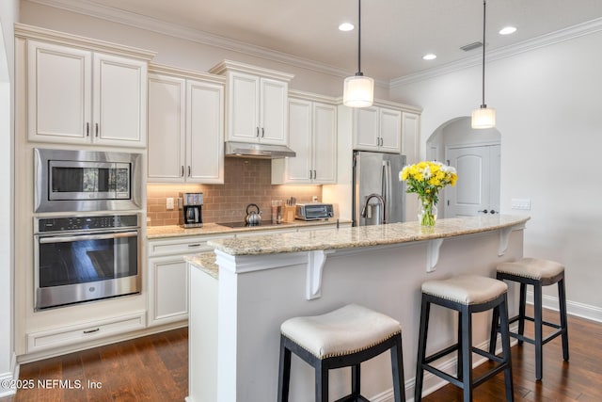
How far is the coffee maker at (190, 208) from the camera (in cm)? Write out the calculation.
Opposite edges: (192, 192), (191, 227)
Physical size ≈ 36.8 cm
Apparent size = sqrt((192 - 191)^2 + (227 - 192)^2) = 35 px
Focal length ≈ 370 px
Distance = focal length * physical size / apparent size = 370 * 36.8 / 35 = 389.0 cm
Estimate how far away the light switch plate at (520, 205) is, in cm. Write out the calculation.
Opposite edges: (511, 204), (530, 205)
Physical size ≈ 22.9 cm
Apparent size = sqrt((530 - 511)^2 + (205 - 204)^2) = 19 px
Distance = focal length * physical size / apparent size = 370 * 22.9 / 19 = 445.9 cm
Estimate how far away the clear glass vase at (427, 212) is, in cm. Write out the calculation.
Opposite edges: (426, 201), (426, 227)
Physical size ≈ 18.4 cm
Apparent size = 227 - 201 = 26 px
Distance = focal length * physical size / apparent size = 370 * 18.4 / 26 = 261.8 cm
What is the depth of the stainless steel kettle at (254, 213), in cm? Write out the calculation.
Opposite edges: (252, 203), (252, 226)
Physical size ≈ 26.2 cm
Apparent size = 226 - 203 = 23 px
Distance = focal length * physical size / apparent size = 370 * 26.2 / 23 = 421.5 cm
